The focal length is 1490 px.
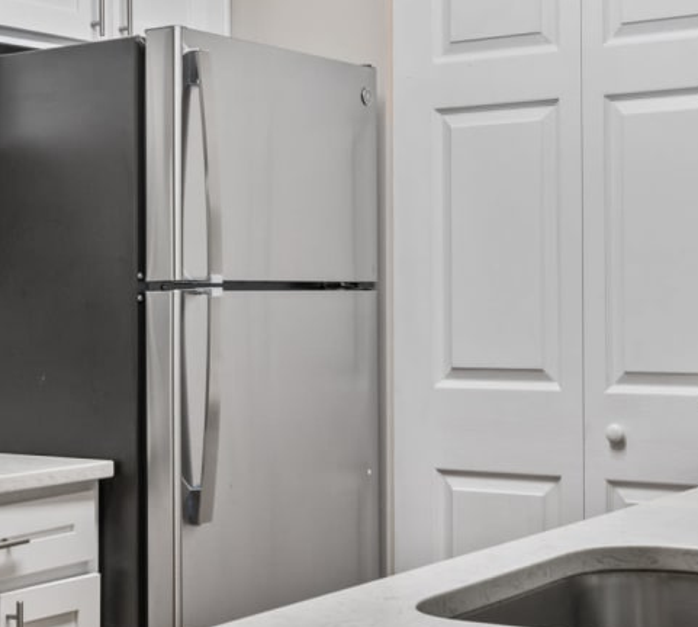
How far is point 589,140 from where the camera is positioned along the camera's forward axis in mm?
3348

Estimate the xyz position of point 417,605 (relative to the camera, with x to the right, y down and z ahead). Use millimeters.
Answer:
(65, 284, 1470)

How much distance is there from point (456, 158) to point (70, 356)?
109cm

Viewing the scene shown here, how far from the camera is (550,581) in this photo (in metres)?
1.78

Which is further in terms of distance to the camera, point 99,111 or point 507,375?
point 507,375

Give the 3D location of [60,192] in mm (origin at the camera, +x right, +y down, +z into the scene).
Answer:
(-576, -242, 2944)

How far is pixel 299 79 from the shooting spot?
3.23 m

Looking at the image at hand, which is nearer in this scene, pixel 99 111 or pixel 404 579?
pixel 404 579

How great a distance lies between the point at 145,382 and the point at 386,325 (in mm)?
891

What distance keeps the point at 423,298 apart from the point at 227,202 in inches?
28.9

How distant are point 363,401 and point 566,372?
46 cm

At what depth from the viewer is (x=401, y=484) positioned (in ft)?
11.7

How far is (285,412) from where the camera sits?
3.18 meters

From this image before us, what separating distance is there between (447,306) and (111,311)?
3.14 ft

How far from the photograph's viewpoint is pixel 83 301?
291 cm

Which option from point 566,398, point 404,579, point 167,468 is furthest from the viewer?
point 566,398

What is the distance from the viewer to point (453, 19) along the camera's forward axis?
353 centimetres

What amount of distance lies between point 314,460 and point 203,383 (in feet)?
1.53

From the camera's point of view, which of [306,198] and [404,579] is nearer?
[404,579]

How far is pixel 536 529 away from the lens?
11.2 ft

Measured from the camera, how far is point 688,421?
3222 mm

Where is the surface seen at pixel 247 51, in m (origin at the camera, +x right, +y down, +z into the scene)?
(-0.21, -0.54, 3.05)

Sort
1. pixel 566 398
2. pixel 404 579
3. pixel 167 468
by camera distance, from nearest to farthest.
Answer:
pixel 404 579 < pixel 167 468 < pixel 566 398
